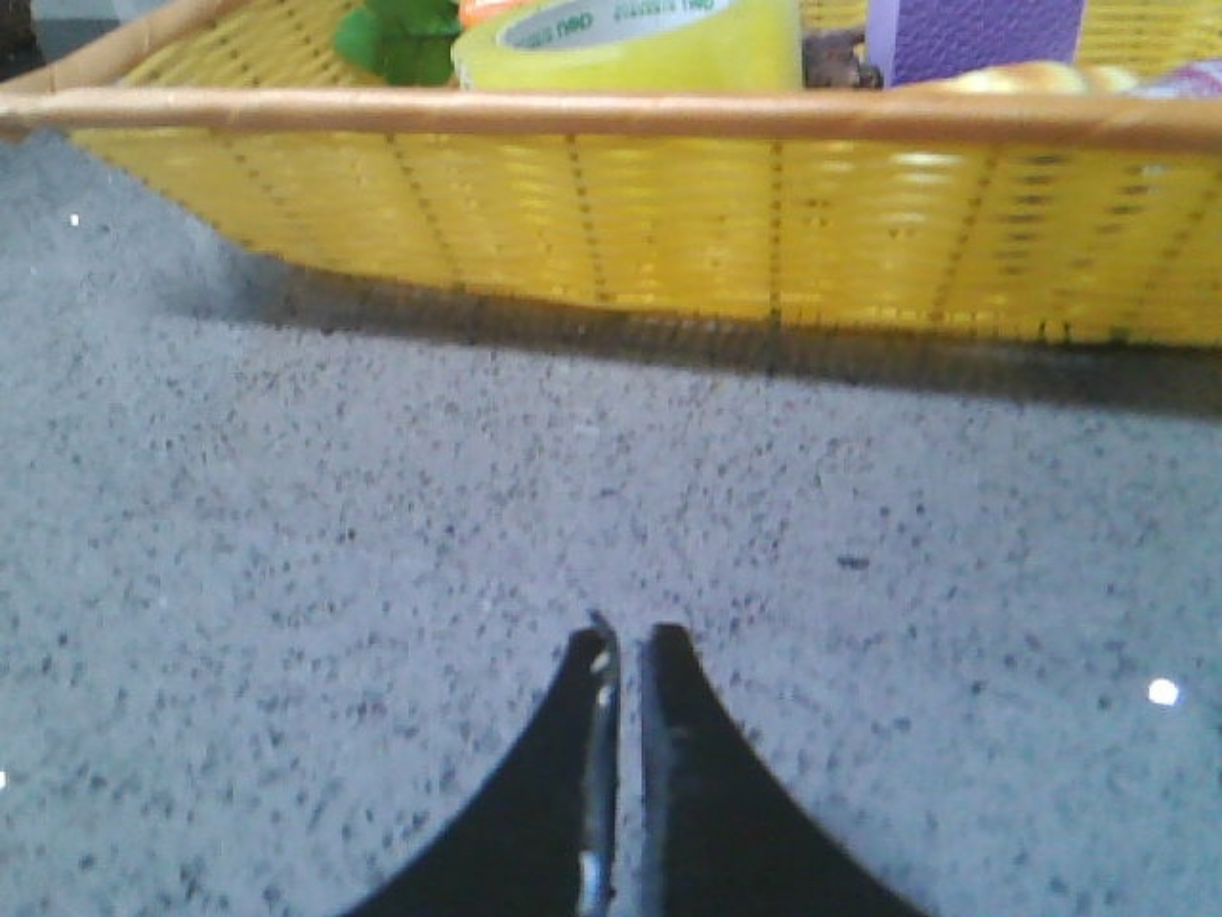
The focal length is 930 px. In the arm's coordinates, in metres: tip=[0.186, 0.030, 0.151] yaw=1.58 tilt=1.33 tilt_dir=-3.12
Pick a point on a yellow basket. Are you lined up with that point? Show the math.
Yellow basket: at (1024, 218)
Going straight down, the gripper lands at: (643, 882)
Offset right in the picture ≈ 0.090 m
Offset up in the picture ≈ 0.113 m
Picture right, in the arm's axes = (cos(yaw), sin(yaw)) = (cos(1.58), sin(1.58)) = (-0.009, 1.000)
Picture up, in the arm's axes = (-sin(yaw), cos(yaw)) = (-1.000, -0.009)
Move = offset right × picture right + offset up × picture up = 0.090 × (-0.009, 1.000) + 0.113 × (-1.000, -0.009) = (-0.114, 0.089) m
New position = tip + move = (0.186, 0.030) + (-0.114, 0.089) = (0.072, 0.119) m
Distance to move = √((-0.114)² + 0.089²) = 0.145 m
Lined up (within 0.02 m)? 0.145 ≥ 0.02, so no
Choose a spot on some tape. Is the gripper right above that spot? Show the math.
Tape: at (680, 46)
Going straight down, the gripper lands at: (643, 882)
Offset right in the picture ≈ 0.024 m
Offset up in the picture ≈ 0.206 m
Picture right, in the arm's axes = (cos(yaw), sin(yaw)) = (cos(1.58), sin(1.58)) = (-0.009, 1.000)
Picture up, in the arm's axes = (-sin(yaw), cos(yaw)) = (-1.000, -0.009)
Move = offset right × picture right + offset up × picture up = 0.024 × (-0.009, 1.000) + 0.206 × (-1.000, -0.009) = (-0.206, 0.022) m
New position = tip + move = (0.186, 0.030) + (-0.206, 0.022) = (-0.020, 0.052) m
Distance to move = √((-0.206)² + 0.022²) = 0.207 m
Lined up (within 0.02 m)? 0.207 ≥ 0.02, so no
